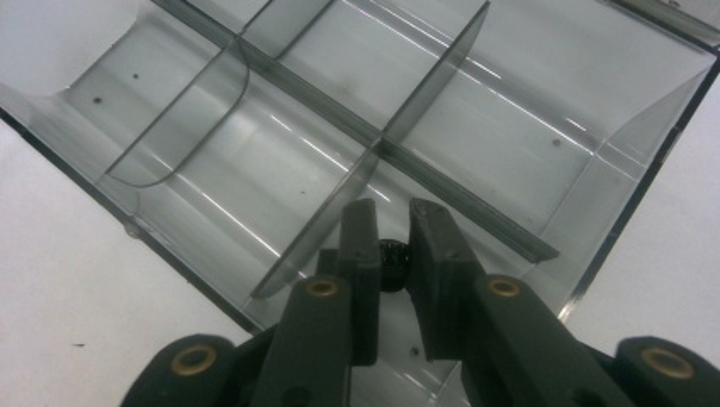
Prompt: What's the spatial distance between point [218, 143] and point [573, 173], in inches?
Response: 5.1in

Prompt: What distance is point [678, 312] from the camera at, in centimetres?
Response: 12.0cm

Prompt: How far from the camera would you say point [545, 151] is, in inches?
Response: 5.2in

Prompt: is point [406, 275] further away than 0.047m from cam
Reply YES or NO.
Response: YES

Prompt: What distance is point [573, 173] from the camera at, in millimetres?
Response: 131mm

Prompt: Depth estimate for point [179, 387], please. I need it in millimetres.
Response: 50mm

